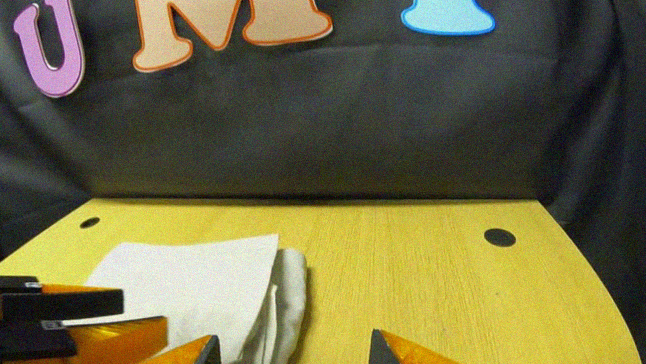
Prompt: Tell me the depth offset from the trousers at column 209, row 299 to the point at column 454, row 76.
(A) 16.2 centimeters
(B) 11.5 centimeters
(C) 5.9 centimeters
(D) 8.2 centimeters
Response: (A)

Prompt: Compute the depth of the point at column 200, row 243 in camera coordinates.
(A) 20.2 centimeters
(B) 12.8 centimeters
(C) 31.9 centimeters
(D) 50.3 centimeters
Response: (D)

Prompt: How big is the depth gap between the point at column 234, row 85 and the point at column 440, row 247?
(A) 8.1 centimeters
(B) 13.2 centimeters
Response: (A)

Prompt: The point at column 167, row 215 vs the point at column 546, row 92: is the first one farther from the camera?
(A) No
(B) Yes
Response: (B)

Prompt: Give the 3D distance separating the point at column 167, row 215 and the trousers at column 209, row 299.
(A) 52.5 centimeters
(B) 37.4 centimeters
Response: (B)

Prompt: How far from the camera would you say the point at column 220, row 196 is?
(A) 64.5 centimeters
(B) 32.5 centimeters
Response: (A)

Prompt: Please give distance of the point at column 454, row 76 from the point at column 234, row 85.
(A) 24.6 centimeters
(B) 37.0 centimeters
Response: (B)

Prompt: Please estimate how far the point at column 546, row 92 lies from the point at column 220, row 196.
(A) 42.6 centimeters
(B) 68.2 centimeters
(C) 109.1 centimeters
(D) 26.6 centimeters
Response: (B)

